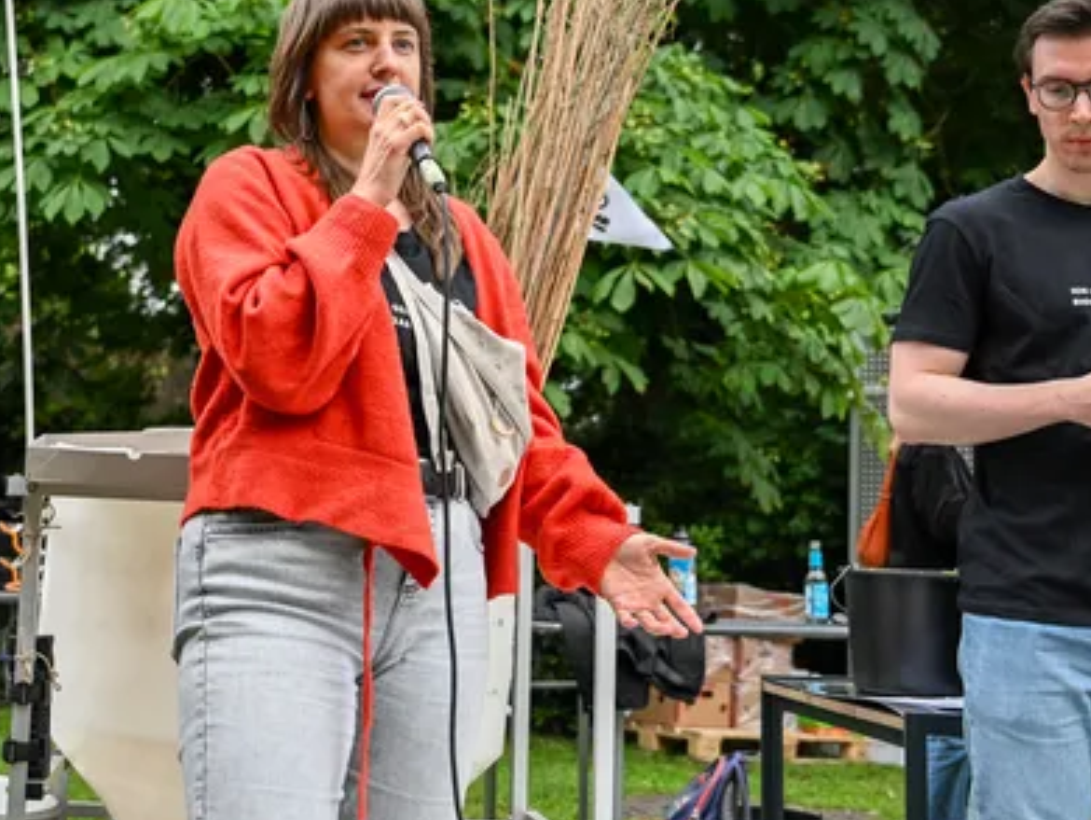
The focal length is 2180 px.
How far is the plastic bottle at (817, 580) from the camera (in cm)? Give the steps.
Endpoints: (814, 540), (818, 621)
Real size ≈ 26.9 cm
Apparent size = √((818 - 814)² + (621 - 540)²) = 81 px
Distance from the camera = focal length · real size / apparent size = 2180 · 26.9 / 81 = 724.0 cm
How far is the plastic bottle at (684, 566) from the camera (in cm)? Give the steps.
Endpoints: (683, 528), (692, 607)
Real size ≈ 20.5 cm
Apparent size = √((692 - 683)² + (607 - 528)²) = 80 px
Distance from the camera = focal length · real size / apparent size = 2180 · 20.5 / 80 = 558.6 cm
